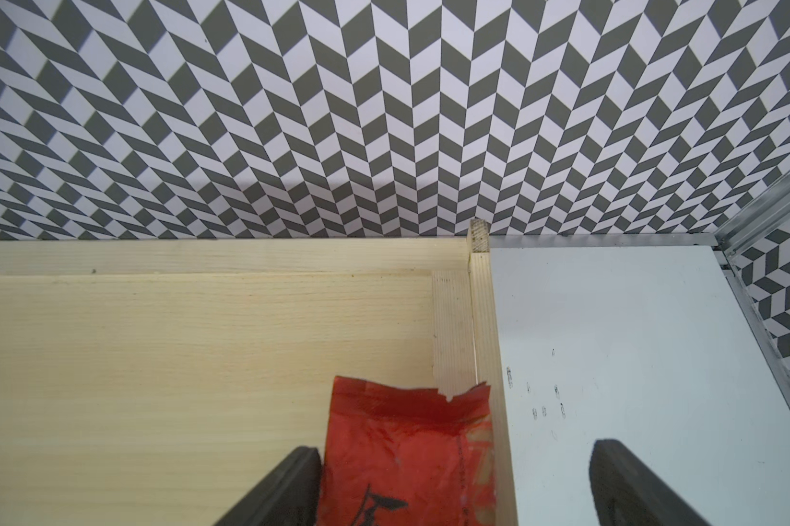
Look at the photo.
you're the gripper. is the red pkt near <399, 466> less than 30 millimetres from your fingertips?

Yep

